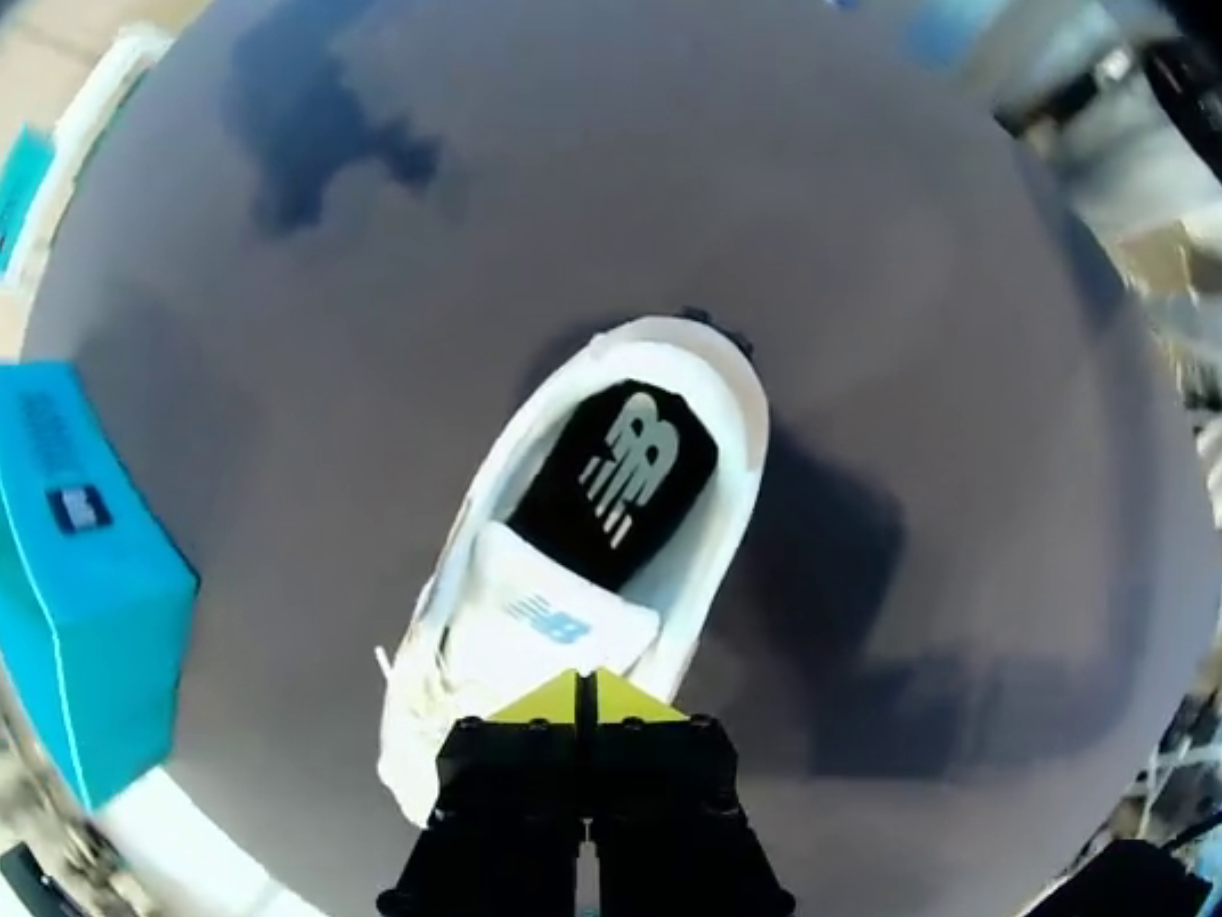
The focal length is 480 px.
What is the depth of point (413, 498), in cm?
24.9
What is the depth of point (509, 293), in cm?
23.4
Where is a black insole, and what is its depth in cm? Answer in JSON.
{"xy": [625, 473], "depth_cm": 19.5}
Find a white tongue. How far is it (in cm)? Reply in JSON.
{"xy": [530, 621], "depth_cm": 13.8}
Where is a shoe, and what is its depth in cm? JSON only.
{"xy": [600, 525], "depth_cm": 19.9}
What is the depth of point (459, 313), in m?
0.237
